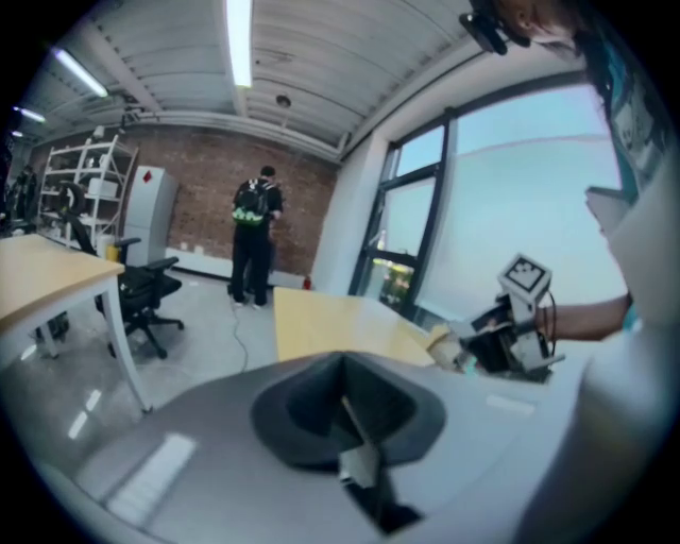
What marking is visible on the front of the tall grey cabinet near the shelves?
The cabinet bears a red diamond-shaped marking.
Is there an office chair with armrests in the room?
Yes, there is.
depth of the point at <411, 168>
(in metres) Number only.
1.54
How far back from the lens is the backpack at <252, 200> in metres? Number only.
1.37
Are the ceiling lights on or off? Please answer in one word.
On
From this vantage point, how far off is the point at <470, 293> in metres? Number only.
0.85
